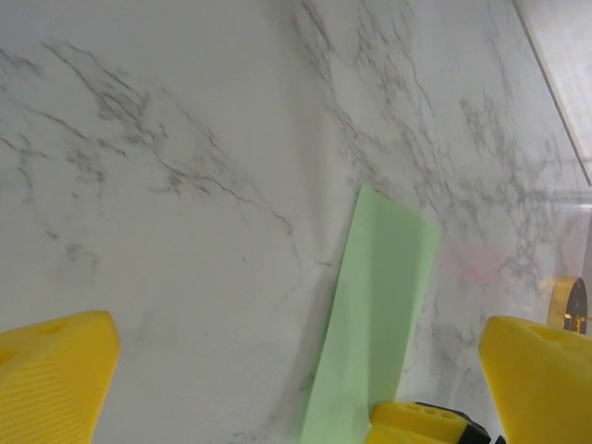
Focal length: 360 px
Measured from the camera, the strip located at (370, 315) is 25 centimetres away.
The distance from the spot at pixel (524, 108) to the strip located at (370, 315) is 35 centimetres.
In this image, the depth of the spot at pixel (126, 395) is roughly 15 centimetres.
How much farther the spot at pixel (524, 108) is than the spot at pixel (293, 248) from the camera: 23 centimetres.
The spot at pixel (565, 304) has a depth from the camera of 53 centimetres.
